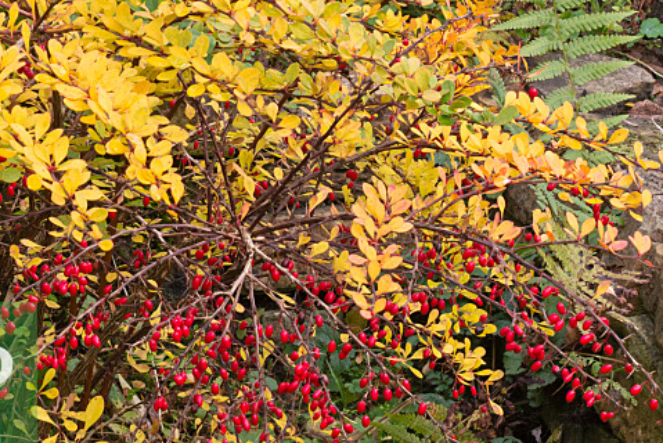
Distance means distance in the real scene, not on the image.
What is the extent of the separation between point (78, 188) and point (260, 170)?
0.53m

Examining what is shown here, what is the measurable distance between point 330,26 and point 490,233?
47cm

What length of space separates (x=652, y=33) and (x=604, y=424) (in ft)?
4.80

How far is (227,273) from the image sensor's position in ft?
6.75

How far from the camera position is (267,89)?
205 cm

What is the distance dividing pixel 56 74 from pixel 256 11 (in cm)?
40

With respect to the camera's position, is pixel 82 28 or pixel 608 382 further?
pixel 608 382

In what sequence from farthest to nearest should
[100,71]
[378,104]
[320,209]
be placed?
[320,209]
[378,104]
[100,71]

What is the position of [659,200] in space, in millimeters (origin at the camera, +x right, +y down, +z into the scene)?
(857, -60, 3011)

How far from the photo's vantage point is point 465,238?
6.44ft

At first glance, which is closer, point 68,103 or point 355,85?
point 68,103

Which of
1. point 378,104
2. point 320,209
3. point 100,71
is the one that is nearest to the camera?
point 100,71

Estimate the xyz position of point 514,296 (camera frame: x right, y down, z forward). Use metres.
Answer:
(0.36, 0.15, 2.27)

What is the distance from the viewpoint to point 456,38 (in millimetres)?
2299

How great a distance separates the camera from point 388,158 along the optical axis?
2230 millimetres

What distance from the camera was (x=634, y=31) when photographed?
148 inches

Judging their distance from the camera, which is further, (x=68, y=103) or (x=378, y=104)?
(x=378, y=104)

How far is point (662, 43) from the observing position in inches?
151

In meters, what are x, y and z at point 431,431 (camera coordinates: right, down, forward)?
(0.24, 0.52, 2.79)

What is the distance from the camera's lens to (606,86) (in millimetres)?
3490

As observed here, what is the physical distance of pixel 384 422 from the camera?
2801 millimetres

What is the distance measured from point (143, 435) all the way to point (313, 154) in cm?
65

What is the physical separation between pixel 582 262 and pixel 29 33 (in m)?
1.29
